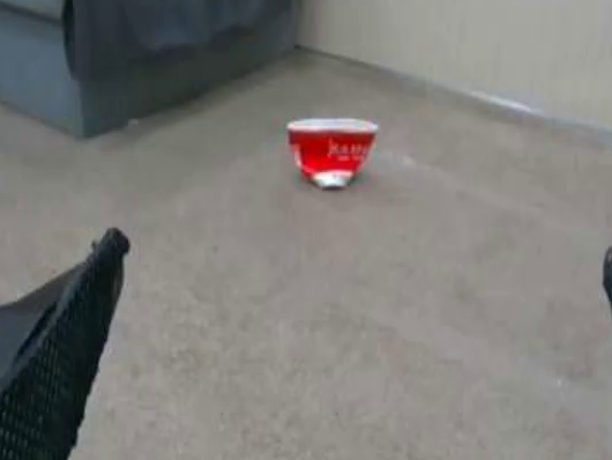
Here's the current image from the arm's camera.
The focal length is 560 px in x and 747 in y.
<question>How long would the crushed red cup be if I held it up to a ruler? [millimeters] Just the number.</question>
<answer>131</answer>
